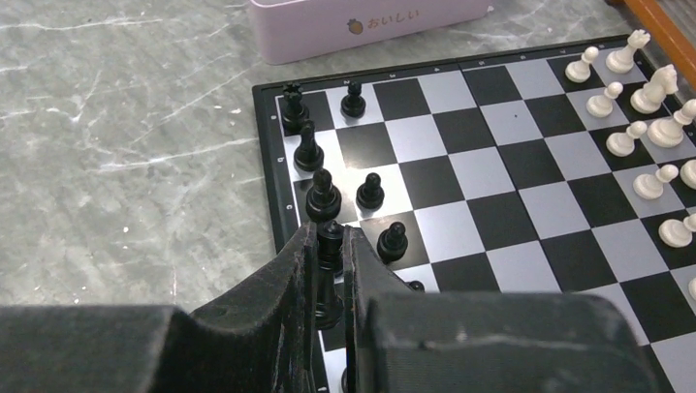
Query: Is it the case that point x=584, y=259 lies farther from the camera than point x=7, y=87?
Result: Nope.
Query: From where the camera is, is point x=79, y=254 the more distant one compared to point x=498, y=2?
Result: Nope.
Query: Find out if point x=59, y=215 is farther than 30 cm from the camera
Result: Nope.
Query: So how far away from us is point x=195, y=65 in this picture? Reply in plain English.
Result: That's 30.2 cm.
